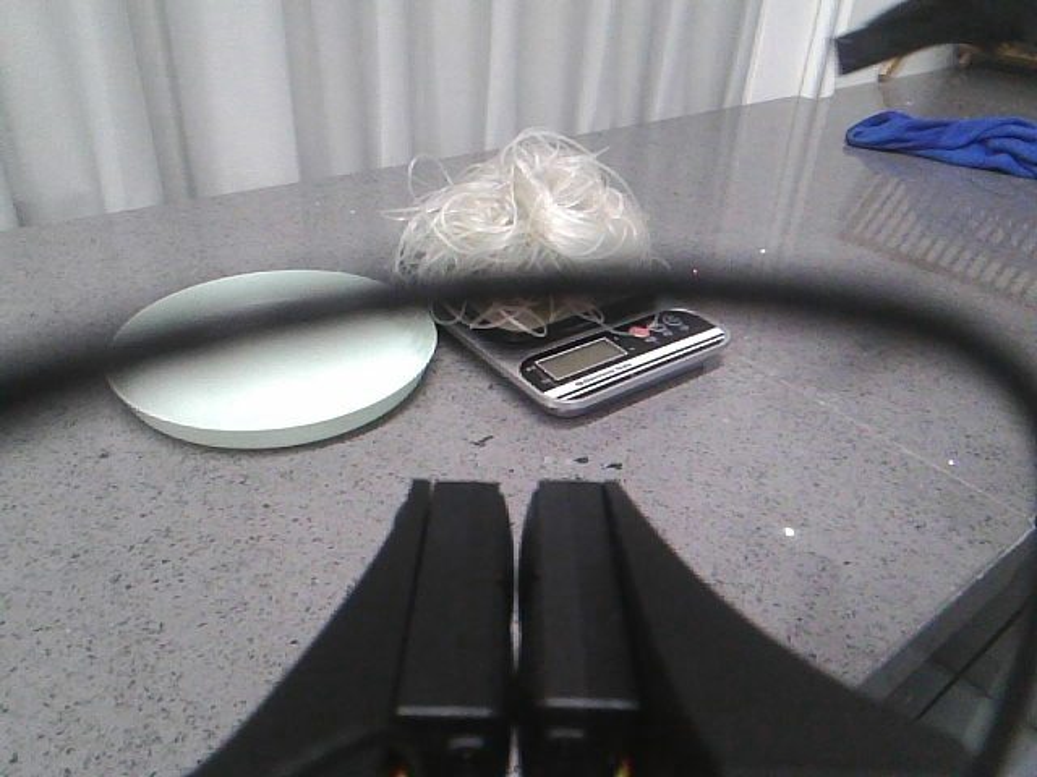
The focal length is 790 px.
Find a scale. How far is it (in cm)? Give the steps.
Pixel: (585, 365)
Opposite edges: (496, 372), (727, 340)
Size in the image = sqrt((727 - 496)^2 + (372 - 340)^2) = 233 px
Real size: about 14.7 cm
Distance from the camera = focal length * real size / size in the image = 790 * 14.7 / 233 = 49.8 cm
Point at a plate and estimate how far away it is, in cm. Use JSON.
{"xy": [300, 384], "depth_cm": 45.9}
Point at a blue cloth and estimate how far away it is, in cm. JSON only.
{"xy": [998, 144], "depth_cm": 92.0}
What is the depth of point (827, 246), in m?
0.685
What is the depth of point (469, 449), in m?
0.421
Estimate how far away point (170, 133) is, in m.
0.716
